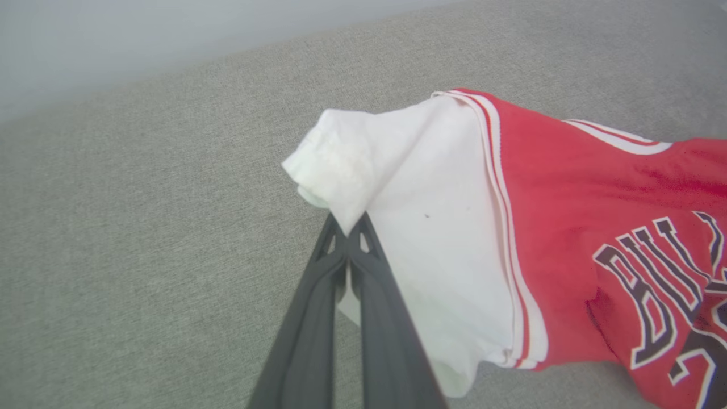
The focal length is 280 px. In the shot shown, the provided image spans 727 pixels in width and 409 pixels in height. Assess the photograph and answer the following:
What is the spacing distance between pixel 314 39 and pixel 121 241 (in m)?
0.25

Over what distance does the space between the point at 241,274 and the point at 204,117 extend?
142 mm

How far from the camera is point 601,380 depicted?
164 mm

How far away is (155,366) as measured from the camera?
6.13 inches

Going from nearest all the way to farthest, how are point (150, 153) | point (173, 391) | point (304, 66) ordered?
point (173, 391) < point (150, 153) < point (304, 66)

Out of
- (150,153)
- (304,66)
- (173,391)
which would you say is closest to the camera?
(173,391)

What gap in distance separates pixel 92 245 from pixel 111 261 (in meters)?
0.02

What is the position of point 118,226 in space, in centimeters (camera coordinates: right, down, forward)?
(-17.1, 2.1, 18.9)

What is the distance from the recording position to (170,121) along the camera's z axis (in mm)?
233

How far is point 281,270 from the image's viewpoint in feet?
0.59

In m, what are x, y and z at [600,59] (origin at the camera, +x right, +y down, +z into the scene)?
(0.254, -0.145, 0.280)

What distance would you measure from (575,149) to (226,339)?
0.836ft

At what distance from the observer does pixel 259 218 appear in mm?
194

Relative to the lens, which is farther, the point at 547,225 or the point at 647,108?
the point at 647,108

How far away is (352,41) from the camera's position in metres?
0.28

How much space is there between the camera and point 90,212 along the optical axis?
19.4 centimetres

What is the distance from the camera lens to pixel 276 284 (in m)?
0.18

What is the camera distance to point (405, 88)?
25.1 cm

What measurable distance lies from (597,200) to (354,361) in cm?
19.1

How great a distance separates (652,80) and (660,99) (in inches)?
1.08

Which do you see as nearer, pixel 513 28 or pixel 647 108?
pixel 647 108

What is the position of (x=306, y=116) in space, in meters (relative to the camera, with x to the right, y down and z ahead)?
(-0.047, -0.068, 0.235)

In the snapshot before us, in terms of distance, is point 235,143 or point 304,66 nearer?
point 235,143
